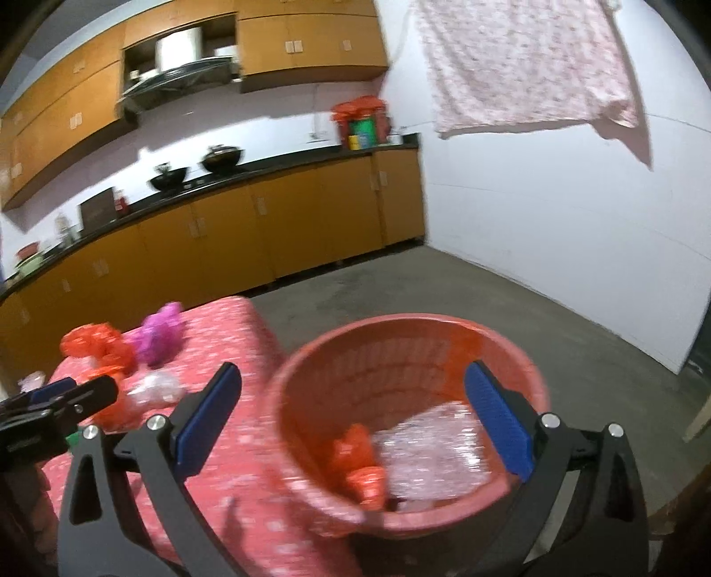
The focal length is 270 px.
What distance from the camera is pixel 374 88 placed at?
6.278 feet

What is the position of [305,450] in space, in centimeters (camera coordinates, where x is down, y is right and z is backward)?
(16.8, -5.0, -24.5)

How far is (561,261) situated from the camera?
998 mm

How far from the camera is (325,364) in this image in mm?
331

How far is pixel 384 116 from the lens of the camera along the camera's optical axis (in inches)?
72.56

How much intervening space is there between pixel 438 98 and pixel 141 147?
7.136 ft

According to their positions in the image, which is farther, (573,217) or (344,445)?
(573,217)

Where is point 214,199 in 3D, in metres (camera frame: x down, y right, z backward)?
(-0.526, -0.814, -1.386)

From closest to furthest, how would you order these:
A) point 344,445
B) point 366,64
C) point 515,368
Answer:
1. point 515,368
2. point 344,445
3. point 366,64

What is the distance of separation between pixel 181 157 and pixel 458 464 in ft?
7.624

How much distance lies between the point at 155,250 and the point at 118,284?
0.377 meters

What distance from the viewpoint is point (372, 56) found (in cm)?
150.3

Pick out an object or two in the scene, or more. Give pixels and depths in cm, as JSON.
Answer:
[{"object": "red plastic basket", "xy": [524, 369], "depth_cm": 23.2}, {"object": "red bag", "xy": [359, 461], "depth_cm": 27.5}]

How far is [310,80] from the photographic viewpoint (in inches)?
66.48

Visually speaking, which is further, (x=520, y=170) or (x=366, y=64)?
(x=366, y=64)

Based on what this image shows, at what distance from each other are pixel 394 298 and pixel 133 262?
160.9 centimetres

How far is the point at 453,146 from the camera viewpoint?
1408 millimetres

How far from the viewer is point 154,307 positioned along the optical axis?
4.723 feet
